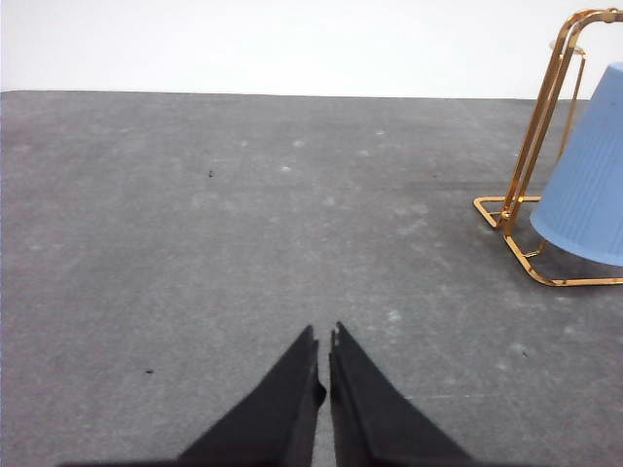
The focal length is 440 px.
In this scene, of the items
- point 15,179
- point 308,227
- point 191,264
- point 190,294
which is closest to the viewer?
point 190,294

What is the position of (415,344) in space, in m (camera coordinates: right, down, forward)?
(0.056, 0.069, 0.274)

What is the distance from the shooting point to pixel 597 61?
696 millimetres

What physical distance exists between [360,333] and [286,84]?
513 mm

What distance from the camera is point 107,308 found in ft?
0.95

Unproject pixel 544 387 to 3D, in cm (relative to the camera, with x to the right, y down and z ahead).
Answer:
(12.5, 8.8, 25.2)

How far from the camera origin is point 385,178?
468 mm

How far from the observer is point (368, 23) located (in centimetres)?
65.1

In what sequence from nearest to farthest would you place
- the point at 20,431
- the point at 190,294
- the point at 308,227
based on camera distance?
the point at 20,431, the point at 190,294, the point at 308,227

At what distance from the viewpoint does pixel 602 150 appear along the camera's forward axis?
266 mm

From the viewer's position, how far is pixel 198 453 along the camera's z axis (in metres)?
0.07

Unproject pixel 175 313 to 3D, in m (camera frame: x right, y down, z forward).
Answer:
(-0.096, 0.052, 0.287)

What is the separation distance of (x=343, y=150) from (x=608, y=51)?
486 millimetres

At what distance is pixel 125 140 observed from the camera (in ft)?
1.71

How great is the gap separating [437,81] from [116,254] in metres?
0.56

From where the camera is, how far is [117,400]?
233 millimetres

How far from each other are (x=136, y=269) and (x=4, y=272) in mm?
91

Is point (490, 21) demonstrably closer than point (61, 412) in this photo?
No

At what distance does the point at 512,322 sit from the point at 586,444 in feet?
0.28

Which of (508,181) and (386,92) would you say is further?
(386,92)

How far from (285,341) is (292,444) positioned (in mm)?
202

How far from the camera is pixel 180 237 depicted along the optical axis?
0.36 meters

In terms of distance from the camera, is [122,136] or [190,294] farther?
[122,136]
